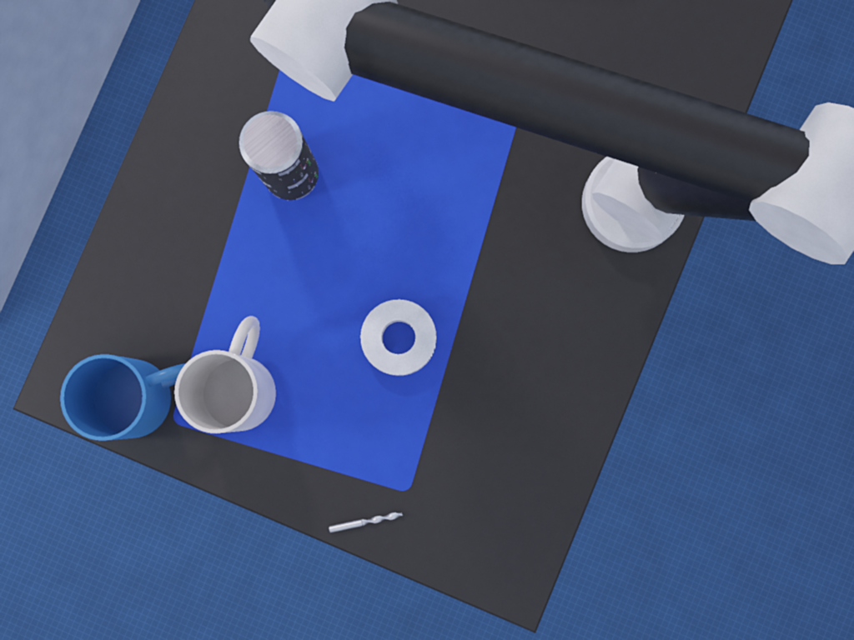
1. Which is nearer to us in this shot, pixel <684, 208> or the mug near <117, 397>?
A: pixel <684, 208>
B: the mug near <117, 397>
A
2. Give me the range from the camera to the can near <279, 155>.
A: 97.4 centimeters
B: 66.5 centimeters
A
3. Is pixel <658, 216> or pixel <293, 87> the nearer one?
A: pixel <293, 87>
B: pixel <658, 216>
B
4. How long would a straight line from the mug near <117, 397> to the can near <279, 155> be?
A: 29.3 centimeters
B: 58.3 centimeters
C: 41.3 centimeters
A
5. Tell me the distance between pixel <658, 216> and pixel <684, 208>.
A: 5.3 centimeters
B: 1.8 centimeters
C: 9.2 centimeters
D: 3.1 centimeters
A
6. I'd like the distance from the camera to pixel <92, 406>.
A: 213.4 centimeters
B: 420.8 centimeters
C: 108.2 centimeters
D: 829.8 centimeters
C
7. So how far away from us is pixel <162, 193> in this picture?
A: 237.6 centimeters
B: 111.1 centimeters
B
